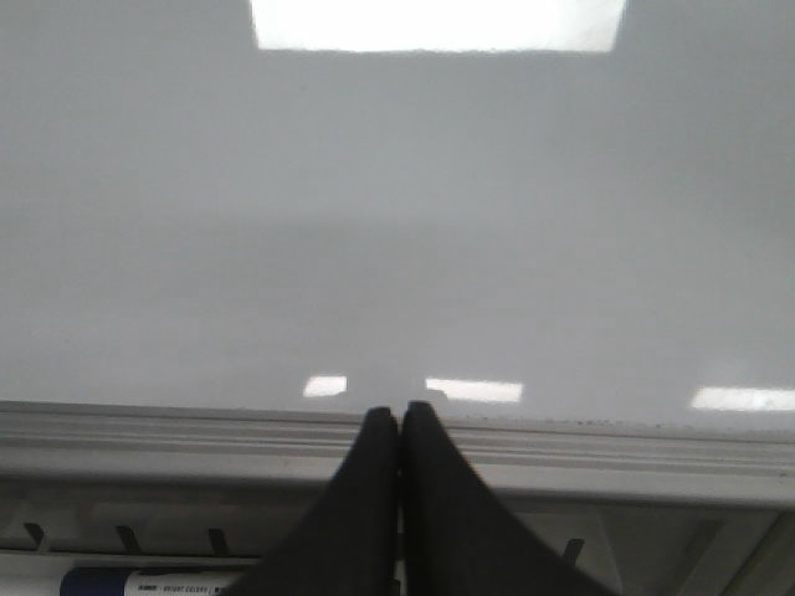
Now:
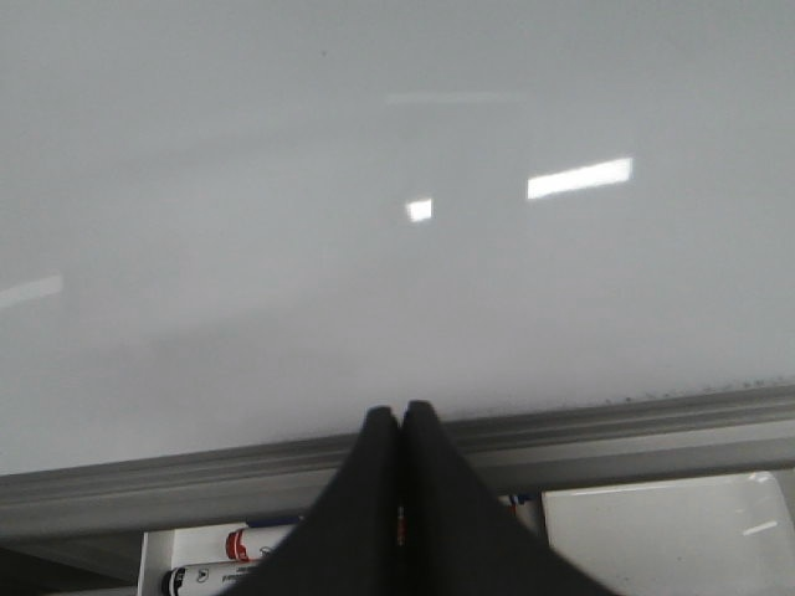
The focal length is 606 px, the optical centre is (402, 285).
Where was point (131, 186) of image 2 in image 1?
[103, 157]
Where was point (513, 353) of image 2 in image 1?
[398, 372]
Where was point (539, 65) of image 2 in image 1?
[459, 147]
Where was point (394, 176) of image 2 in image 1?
[331, 202]
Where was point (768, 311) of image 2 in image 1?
[604, 376]
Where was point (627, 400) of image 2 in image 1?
[486, 428]
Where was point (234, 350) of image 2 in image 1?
[144, 321]
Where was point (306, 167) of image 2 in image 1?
[261, 177]
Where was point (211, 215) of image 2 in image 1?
[166, 197]
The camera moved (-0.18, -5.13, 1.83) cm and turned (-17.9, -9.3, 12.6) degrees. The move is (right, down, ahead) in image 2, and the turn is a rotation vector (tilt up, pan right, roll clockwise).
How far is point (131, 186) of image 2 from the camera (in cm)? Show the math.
Match in image 1: (103, 157)
Lens distortion: small
Without the rotation = (103, 157) rotated by (17.9, 9.3, -12.6) degrees = (152, 21)
Shift in y = 21 - 186 = -165 px
Pixels from centre = 21 - 285 = -264 px
Depth = (focal length * move down - pixels from centre * move ahead) / shift = (606 * (-5.13) - (-264) * 1.83) / (-165) = (-3108.78 - (-483.12)) / (-165) = -2625.66 / (-165) = 15.9 cm
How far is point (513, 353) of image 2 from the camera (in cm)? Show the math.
Match in image 1: (398, 372)
Lens distortion: small
Without the rotation = (398, 372) rotated by (17.9, 9.3, -12.6) degrees = (496, 170)
Shift in y = 170 - 353 = -183 px
Pixels from centre = 170 - 285 = -115 px
Depth = (focal length * move down - pixels from centre * move ahead) / shift = (606 * (-5.13) - (-115) * 1.83) / (-183) = (-3108.78 - (-210.45)) / (-183) = -2898.33 / (-183) = 15.8 cm
